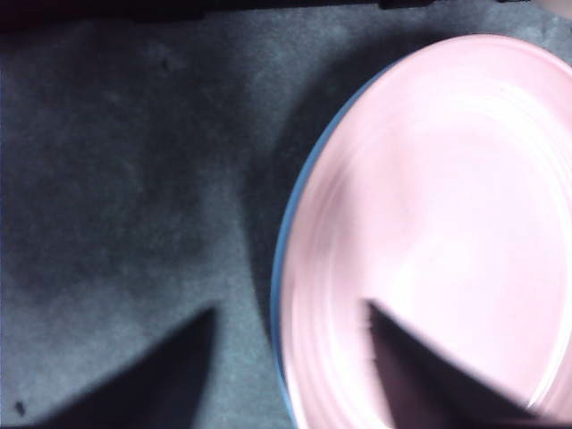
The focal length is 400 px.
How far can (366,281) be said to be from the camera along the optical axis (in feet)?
0.555

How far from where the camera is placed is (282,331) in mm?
138

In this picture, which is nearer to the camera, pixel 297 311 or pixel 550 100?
pixel 297 311

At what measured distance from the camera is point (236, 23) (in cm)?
15.3

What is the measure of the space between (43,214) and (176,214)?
41mm

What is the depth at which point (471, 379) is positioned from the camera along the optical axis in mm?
78

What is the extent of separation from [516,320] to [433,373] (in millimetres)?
148

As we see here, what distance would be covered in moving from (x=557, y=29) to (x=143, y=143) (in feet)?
0.732

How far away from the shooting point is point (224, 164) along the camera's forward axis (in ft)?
0.500

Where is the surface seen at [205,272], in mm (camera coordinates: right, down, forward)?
(-33, 21, 151)

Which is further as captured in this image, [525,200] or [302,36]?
[525,200]

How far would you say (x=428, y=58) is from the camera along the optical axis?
0.150 meters

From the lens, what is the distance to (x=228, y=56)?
153 mm

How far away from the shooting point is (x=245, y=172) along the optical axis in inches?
6.12

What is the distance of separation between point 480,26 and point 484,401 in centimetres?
18.7

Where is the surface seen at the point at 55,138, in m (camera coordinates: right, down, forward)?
(-0.077, -0.025, 0.132)

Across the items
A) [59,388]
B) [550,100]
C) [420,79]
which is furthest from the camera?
[550,100]

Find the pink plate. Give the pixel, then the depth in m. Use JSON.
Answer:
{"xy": [447, 224], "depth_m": 0.185}

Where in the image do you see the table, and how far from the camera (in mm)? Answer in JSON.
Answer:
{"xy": [126, 179], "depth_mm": 140}
